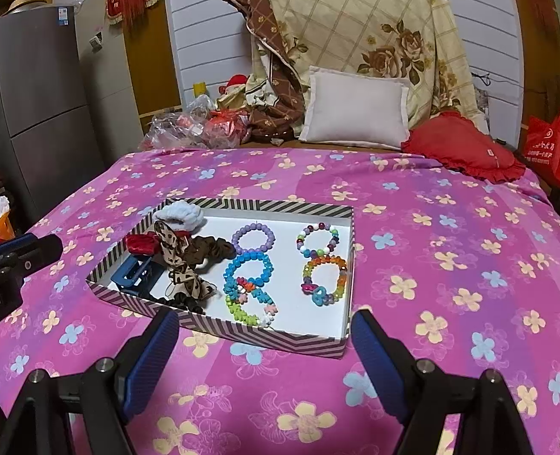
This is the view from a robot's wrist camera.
[request] camera to pixel x=91, y=142 distance pls
Tell me briefly.
[reply] 46.2 in from the camera.
[request] Can you tell how far pixel x=165, y=56 is from the camera? Tell me briefly.
[reply] Close to 42.9 in.
[request] How much distance separates the camera from pixel x=341, y=25? Tell me briefly.
[reply] I'd estimate 31.0 in.
[request] What depth does the camera see pixel x=143, y=395 at? Tell me briefly.
[reply] Roughly 2.6 in from the viewpoint.
[request] What is the direct line distance between pixel x=161, y=57 and pixel x=91, y=142? Tell me briefly.
[reply] Straight line: 24.9 in.
[request] How far away does pixel x=161, y=57 sit from the point where this was shot? Tell me briefly.
[reply] Around 43.1 in.
[request] Kindly provide the distance between pixel x=143, y=395 and pixel x=341, y=25. Tell me briefly.
[reply] About 45.8 in, straight-line.
